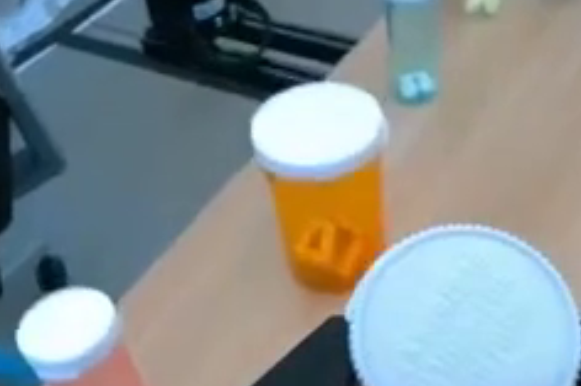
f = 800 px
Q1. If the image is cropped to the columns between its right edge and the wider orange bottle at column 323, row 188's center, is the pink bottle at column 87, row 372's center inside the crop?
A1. no

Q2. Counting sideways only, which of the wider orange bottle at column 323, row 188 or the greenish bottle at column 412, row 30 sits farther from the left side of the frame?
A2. the greenish bottle

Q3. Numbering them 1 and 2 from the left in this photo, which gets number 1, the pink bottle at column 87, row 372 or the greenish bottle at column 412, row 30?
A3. the pink bottle

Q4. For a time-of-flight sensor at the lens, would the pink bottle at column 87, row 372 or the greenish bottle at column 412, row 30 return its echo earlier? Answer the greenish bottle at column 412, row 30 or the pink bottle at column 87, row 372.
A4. the pink bottle

